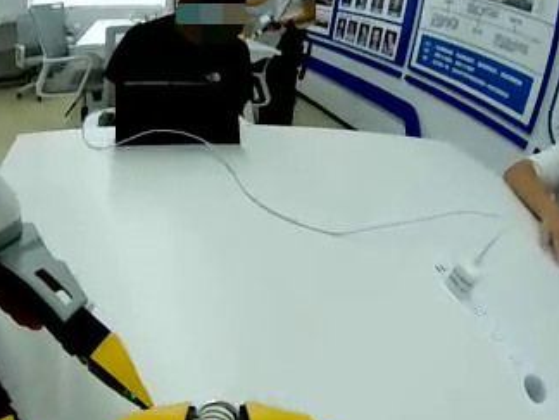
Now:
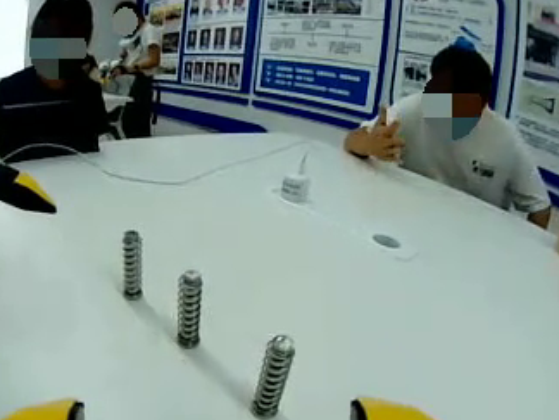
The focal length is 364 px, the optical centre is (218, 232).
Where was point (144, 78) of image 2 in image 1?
[295, 31]
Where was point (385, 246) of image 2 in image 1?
[533, 399]
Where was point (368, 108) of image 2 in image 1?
[525, 118]
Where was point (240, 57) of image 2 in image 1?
[398, 26]
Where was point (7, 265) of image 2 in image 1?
hidden
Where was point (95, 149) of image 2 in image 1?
[235, 140]
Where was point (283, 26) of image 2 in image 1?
[448, 4]
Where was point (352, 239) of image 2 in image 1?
[506, 373]
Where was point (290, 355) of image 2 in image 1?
out of view
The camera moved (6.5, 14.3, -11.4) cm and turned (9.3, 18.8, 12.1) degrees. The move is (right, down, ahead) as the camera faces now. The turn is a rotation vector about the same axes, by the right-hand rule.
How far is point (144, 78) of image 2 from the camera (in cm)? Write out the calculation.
In image 1: (295, 31)
Lens distortion: too large to triangulate
Depth by eye ≈ 239.4 cm
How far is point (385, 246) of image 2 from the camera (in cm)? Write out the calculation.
In image 1: (533, 399)
Lens distortion: too large to triangulate
Depth by eye ≈ 44.7 cm
